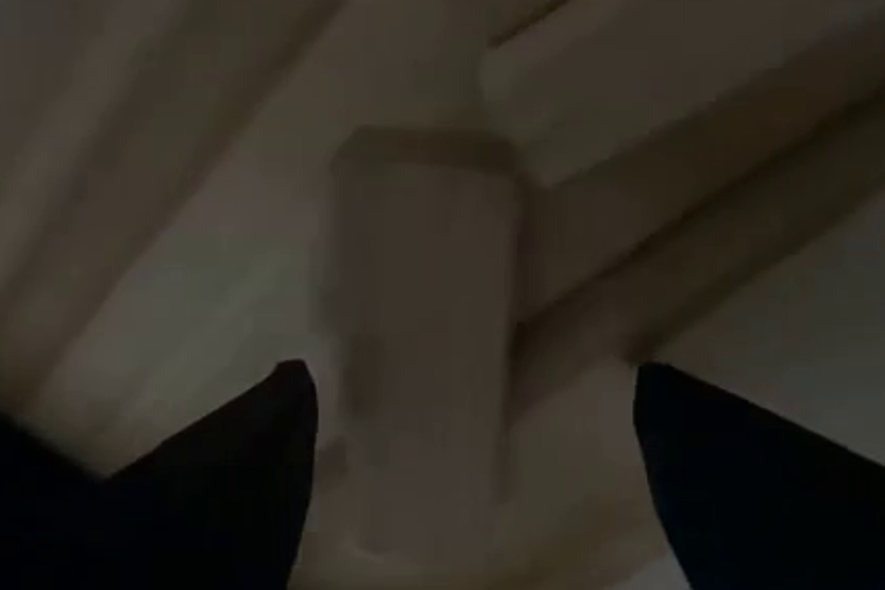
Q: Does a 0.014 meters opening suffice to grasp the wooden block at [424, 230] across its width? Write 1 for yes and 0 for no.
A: 0
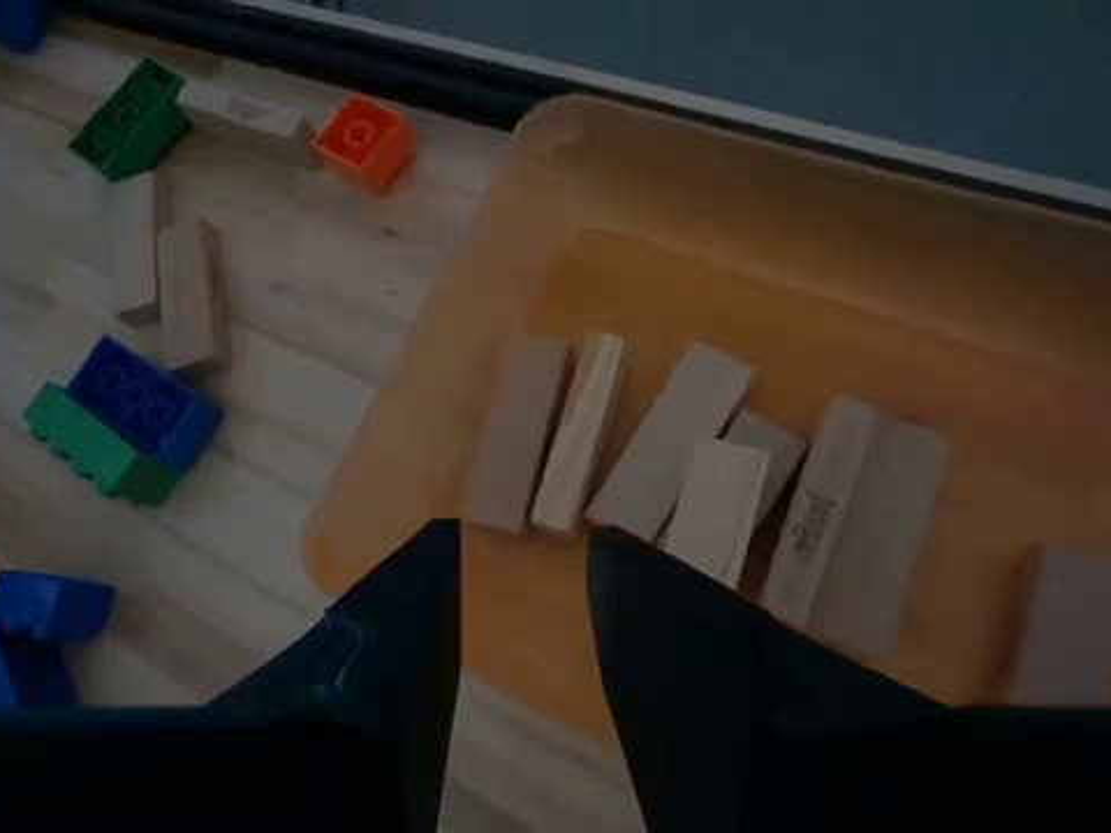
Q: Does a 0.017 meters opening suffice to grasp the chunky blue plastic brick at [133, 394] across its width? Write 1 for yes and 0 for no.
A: 0
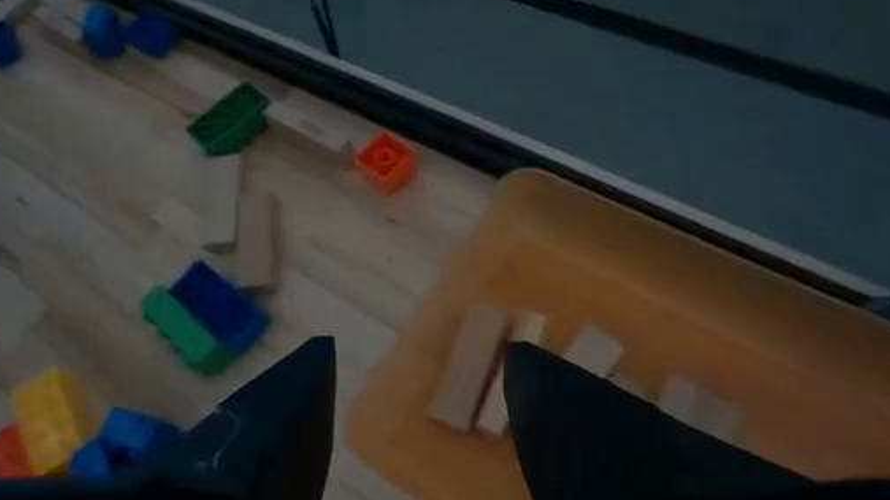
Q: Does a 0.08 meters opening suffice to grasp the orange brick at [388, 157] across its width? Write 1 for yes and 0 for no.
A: 1
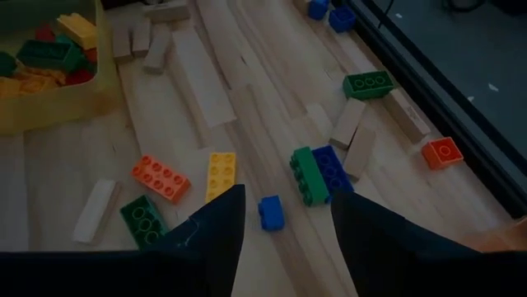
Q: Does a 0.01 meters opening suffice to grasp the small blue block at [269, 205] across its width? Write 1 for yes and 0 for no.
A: 0
